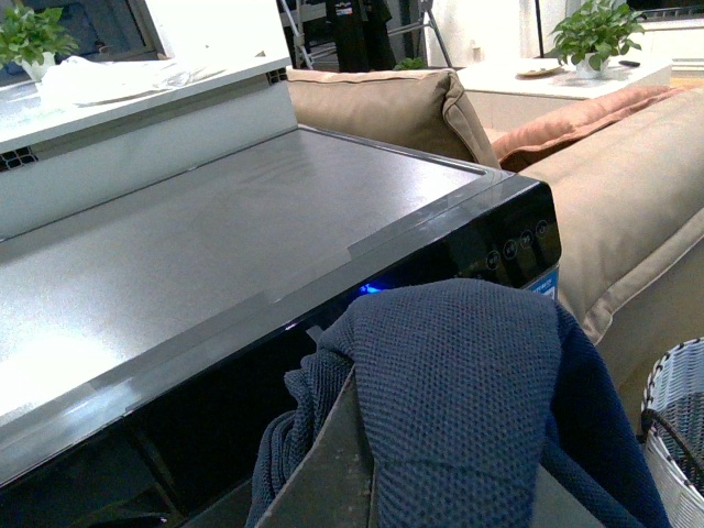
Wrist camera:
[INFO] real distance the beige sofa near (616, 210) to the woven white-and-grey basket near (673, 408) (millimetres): 450
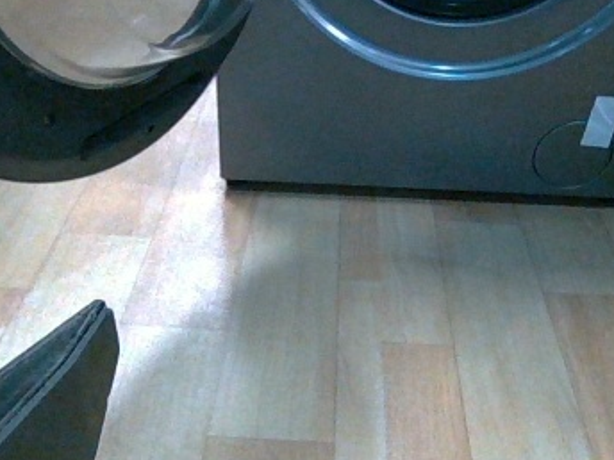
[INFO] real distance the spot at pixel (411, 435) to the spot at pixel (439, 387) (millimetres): 78
